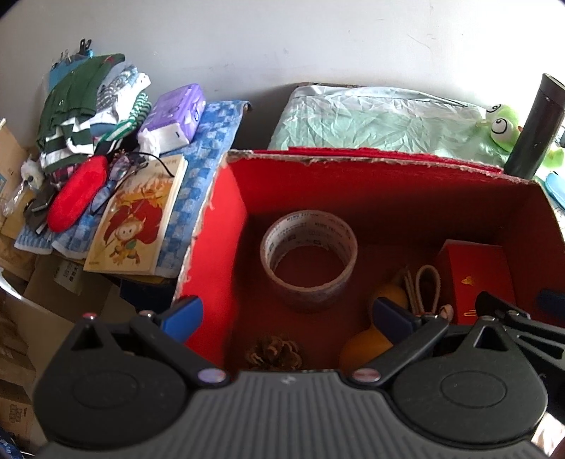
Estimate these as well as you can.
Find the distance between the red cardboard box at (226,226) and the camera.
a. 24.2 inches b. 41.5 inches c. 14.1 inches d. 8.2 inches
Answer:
d
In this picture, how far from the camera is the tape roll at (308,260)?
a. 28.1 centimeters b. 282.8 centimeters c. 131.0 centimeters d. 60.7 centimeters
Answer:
a
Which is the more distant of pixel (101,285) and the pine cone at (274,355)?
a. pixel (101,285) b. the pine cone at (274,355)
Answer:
a
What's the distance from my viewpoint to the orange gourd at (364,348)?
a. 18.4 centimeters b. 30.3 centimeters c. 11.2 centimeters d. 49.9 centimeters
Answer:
a
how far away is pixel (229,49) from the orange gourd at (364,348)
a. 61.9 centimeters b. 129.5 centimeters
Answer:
a
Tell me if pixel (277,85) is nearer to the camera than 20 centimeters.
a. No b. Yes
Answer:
a
